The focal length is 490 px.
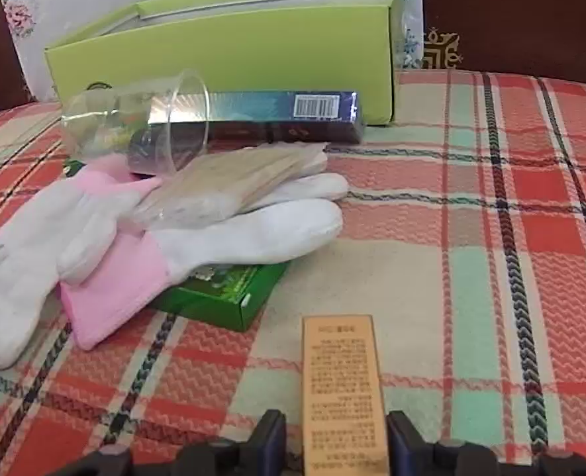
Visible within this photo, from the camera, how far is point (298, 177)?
239 mm

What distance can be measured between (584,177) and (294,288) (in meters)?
0.200

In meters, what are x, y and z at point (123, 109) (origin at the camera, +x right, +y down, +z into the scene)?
(-0.101, -0.078, 0.276)

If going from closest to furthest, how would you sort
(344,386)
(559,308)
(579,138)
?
(344,386), (559,308), (579,138)

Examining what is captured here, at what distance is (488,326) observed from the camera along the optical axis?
7.47 inches

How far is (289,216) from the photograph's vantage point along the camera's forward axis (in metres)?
0.204

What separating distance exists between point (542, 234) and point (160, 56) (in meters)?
0.282

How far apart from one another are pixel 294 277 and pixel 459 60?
0.328 m

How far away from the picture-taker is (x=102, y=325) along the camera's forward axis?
0.654 ft

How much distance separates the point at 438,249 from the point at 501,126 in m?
0.150

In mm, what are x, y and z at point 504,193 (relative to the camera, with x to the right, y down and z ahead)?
(121, -28, 267)

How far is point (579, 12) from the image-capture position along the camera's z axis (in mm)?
373

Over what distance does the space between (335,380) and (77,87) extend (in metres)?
0.347

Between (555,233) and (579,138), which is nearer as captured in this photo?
(555,233)

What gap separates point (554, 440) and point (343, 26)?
26.4 cm

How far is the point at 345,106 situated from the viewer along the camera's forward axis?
0.971 ft

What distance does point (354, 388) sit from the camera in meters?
0.130

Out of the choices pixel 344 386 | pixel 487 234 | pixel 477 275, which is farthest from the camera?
pixel 487 234

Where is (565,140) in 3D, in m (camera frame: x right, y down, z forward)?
(0.190, -0.075, 0.307)

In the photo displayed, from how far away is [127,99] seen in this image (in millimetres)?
276

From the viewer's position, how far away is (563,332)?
18.1 centimetres
